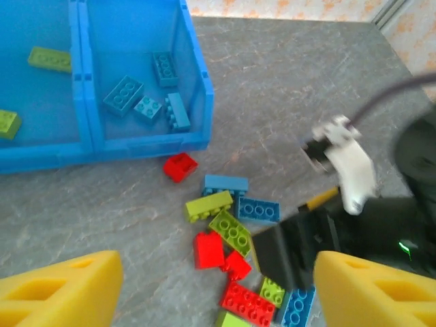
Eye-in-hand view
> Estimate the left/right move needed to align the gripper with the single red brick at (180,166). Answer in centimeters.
5.4 left
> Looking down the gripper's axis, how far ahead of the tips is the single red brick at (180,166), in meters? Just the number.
0.277
